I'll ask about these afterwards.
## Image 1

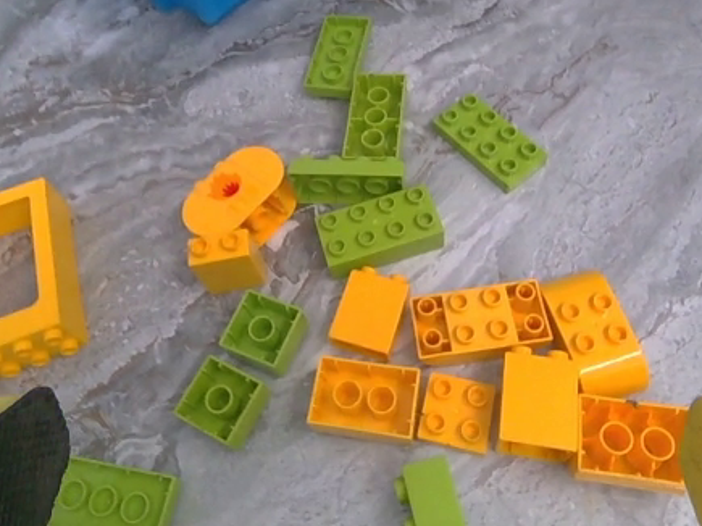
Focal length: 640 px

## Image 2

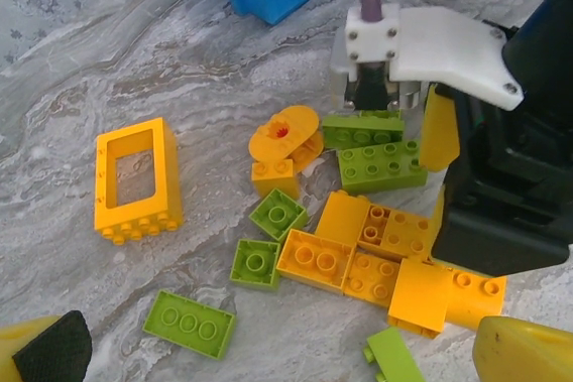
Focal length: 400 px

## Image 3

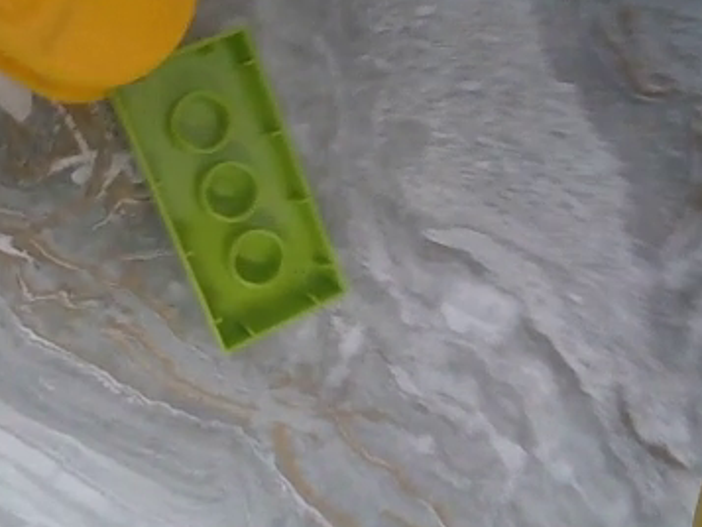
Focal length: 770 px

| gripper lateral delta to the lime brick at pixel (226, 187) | left 2.0 cm |
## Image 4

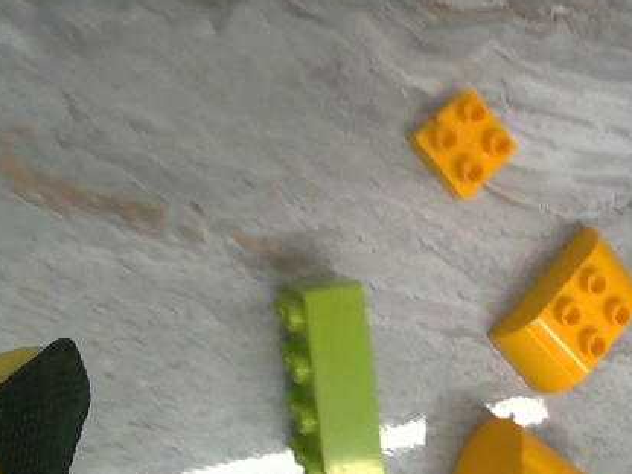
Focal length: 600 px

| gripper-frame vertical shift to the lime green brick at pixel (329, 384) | down 7.0 cm |
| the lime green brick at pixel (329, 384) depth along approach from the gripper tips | 6.6 cm |
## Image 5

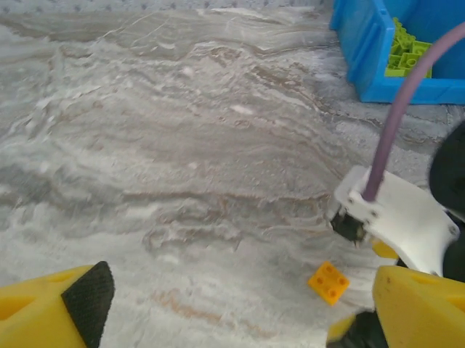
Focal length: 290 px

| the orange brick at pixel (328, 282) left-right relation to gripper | right |
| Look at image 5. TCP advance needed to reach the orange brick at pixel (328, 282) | 14.4 cm |
